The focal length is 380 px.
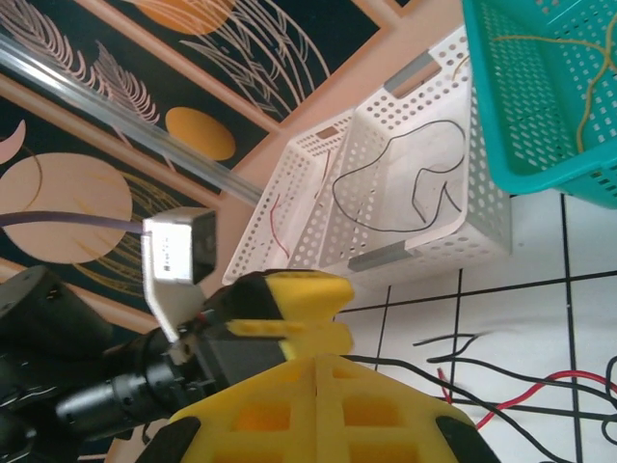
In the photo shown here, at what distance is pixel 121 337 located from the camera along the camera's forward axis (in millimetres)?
807

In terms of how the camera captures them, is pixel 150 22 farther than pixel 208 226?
Yes

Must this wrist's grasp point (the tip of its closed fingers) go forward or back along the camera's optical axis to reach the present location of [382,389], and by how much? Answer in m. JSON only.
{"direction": "back", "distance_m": 0.021}

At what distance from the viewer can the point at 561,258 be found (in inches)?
12.24

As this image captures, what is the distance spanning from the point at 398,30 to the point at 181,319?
0.55 meters

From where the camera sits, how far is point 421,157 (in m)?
0.53

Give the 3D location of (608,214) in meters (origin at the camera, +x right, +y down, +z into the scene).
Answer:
(0.236, -0.016, 0.297)

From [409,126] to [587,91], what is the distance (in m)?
0.25

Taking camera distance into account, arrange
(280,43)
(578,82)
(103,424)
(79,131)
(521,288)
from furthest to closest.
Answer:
(79,131)
(280,43)
(578,82)
(521,288)
(103,424)

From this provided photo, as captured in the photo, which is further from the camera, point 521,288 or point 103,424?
point 521,288

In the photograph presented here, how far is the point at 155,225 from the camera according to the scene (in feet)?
0.69

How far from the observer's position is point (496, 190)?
35.9 cm

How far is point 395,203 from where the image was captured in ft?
1.75

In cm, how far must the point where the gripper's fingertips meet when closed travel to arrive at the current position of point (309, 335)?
9.7

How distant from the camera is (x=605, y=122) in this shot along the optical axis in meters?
0.33

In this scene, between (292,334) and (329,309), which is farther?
(329,309)

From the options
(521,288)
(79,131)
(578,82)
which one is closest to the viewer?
(521,288)

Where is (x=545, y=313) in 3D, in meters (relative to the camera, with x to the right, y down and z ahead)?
(0.190, 0.062, 0.302)

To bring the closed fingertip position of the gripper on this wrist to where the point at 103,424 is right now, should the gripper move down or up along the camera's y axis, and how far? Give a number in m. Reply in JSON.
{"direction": "down", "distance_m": 0.080}

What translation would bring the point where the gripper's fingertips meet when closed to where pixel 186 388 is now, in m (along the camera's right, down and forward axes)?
(-0.068, 0.048, 0.111)

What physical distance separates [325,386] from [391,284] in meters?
0.40

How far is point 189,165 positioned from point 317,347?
0.89 m

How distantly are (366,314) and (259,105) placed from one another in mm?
516

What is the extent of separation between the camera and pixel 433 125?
1.772ft

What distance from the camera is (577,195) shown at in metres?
0.27

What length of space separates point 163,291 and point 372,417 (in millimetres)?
177

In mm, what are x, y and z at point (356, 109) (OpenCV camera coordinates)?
(74, -195, 588)
